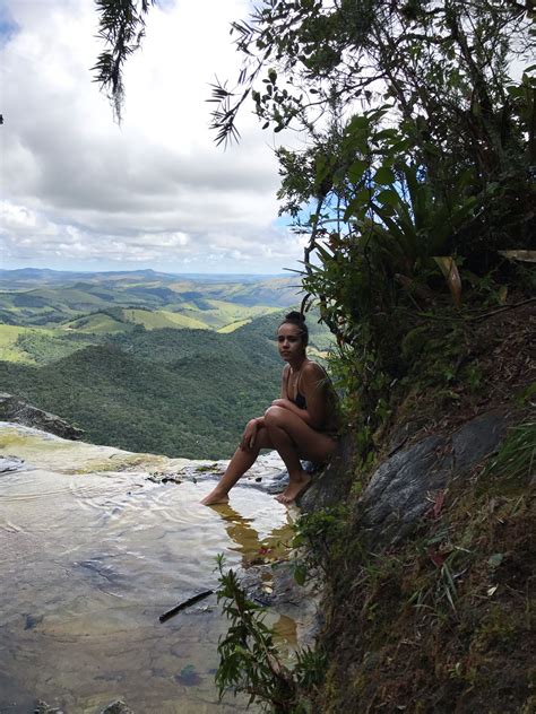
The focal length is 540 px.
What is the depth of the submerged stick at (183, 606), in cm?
332.6
